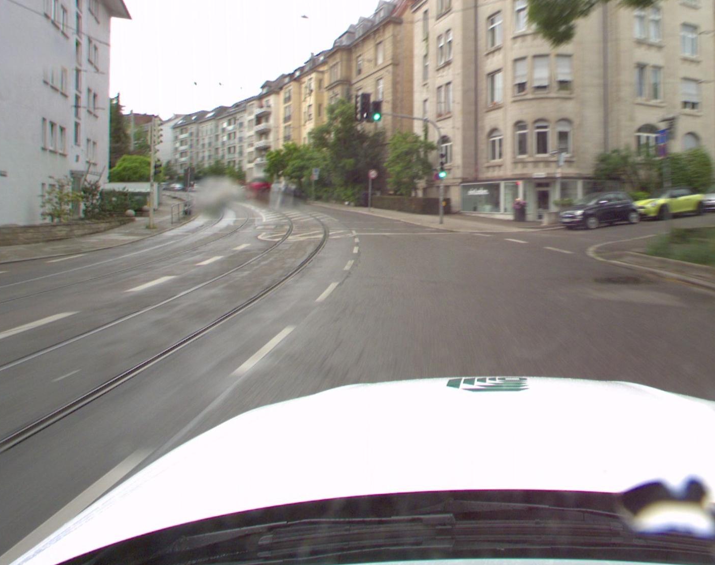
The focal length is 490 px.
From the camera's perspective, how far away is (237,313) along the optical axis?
756 cm

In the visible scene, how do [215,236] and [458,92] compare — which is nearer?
[215,236]

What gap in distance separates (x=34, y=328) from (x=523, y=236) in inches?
555

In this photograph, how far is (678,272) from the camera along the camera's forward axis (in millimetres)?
7907

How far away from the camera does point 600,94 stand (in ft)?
83.3

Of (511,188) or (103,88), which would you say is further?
(103,88)

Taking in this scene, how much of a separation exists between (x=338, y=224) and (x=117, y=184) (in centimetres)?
1724

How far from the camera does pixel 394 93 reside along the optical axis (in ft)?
148

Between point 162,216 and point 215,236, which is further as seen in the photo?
point 162,216

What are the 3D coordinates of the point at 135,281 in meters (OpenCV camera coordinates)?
(-4.14, -0.13, 11.17)

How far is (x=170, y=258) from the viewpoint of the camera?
14.8 meters

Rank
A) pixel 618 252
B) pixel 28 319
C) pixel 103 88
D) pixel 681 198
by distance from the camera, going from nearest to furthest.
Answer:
pixel 28 319
pixel 618 252
pixel 681 198
pixel 103 88

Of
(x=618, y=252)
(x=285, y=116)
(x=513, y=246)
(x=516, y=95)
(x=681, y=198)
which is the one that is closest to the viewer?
(x=618, y=252)

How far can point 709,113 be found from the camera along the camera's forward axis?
2774 centimetres

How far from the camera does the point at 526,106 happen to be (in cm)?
2556

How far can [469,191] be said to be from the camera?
31.4 m

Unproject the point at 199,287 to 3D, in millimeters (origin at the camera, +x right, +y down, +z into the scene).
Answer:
(-2673, 2, 9979)

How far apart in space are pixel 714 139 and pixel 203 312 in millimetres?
34559

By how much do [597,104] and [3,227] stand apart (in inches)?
1071

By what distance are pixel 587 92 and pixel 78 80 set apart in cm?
2772

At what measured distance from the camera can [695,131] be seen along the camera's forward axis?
2755 centimetres

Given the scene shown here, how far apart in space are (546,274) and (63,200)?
25.4 m

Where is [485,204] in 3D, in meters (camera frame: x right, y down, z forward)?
(8.28, -4.77, 30.65)
